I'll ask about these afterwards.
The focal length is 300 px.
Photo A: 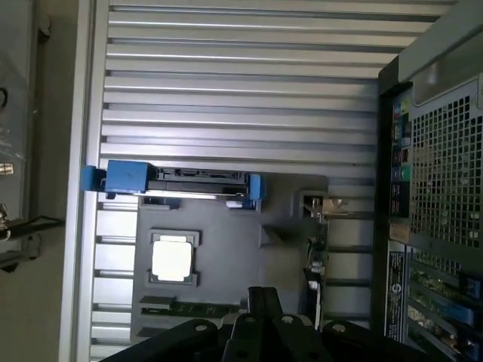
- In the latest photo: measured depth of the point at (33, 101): 115 centimeters.
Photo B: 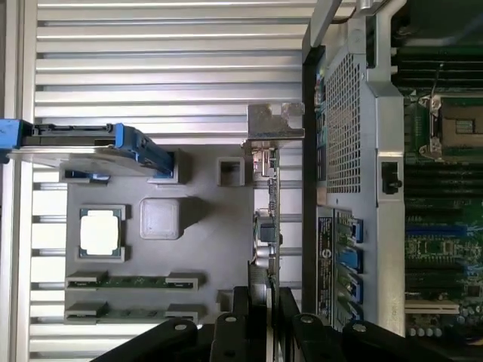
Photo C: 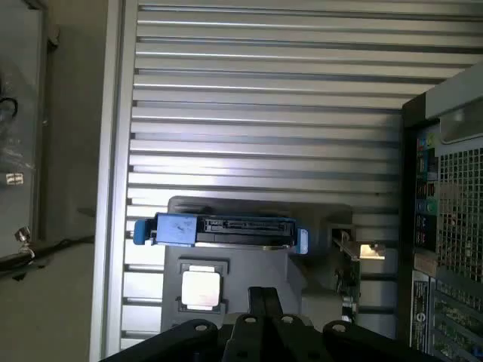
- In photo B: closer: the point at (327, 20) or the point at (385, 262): The point at (385, 262).
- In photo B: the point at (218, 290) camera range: 34 centimeters.
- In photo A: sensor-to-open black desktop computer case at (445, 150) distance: 24 centimeters.
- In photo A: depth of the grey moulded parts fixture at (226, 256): 34 centimeters.
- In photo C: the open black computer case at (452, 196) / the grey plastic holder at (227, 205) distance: 23 centimeters.
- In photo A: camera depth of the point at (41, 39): 124 centimeters.
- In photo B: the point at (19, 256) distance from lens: 35 centimeters.
